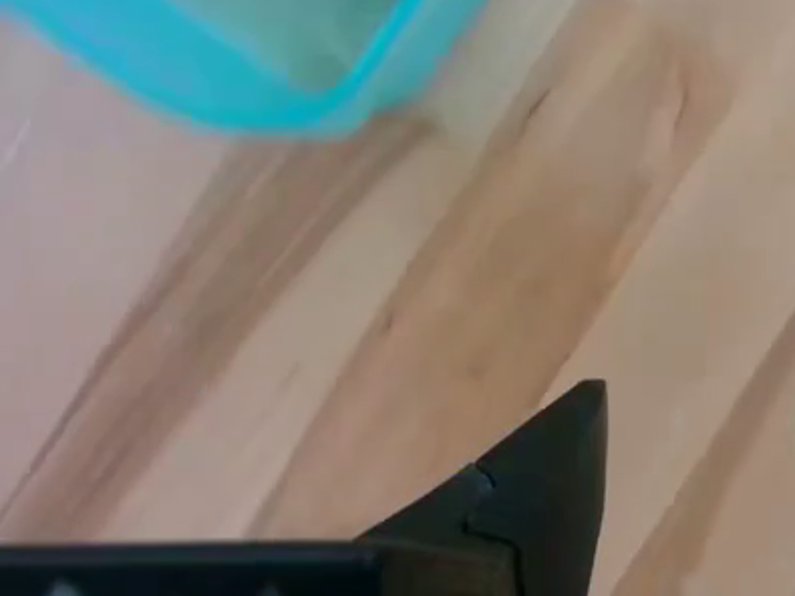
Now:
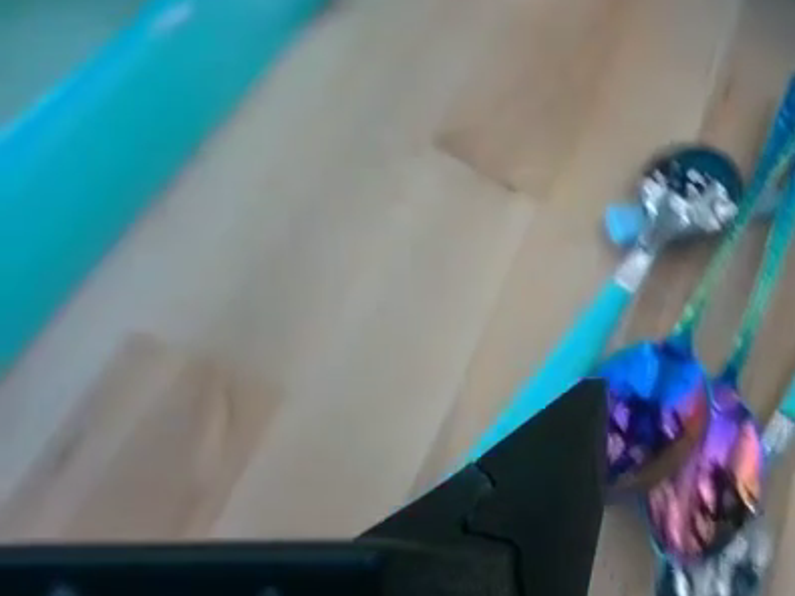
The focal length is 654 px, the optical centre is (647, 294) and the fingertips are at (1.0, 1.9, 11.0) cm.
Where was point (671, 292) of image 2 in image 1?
out of view
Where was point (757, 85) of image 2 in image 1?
out of view
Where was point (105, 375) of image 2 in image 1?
[569, 26]
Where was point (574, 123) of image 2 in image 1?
out of view
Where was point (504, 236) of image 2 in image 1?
out of view
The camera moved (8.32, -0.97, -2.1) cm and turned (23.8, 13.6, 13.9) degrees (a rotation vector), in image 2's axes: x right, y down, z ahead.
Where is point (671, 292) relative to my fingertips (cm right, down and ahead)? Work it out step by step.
Same point in image 1: out of view, so can't triangulate
Depth ≈ 24.5 cm
Right of the camera = (x - centre x) · depth / focal length = (671 - 647) · 24.5 / 654 = 0.9 cm
Down from the camera = (y - centre y) · depth / focal length = (292 - 294) · 24.5 / 654 = -0.1 cm
Offset = (right, down, depth) - fingertips = (0.9, -0.1, 24.5) - (1.0, 1.9, 11.0) = (-0.1, -2.0, 13.5) cm
Between the fingers? no
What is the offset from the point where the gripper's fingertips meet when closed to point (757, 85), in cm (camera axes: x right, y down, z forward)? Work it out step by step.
Same point in image 1: out of view, so can't triangulate
Depth ≈ 29.6 cm
Right of the camera = (x - centre x) · depth / focal length = (757 - 647) · 29.6 / 654 = 5.0 cm
Down from the camera = (y - centre y) · depth / focal length = (85 - 294) · 29.6 / 654 = -9.5 cm
Offset = (right, down, depth) - fingertips = (5.0, -9.5, 29.6) - (1.0, 1.9, 11.0) = (4.0, -11.4, 18.6) cm
Between the fingers? no
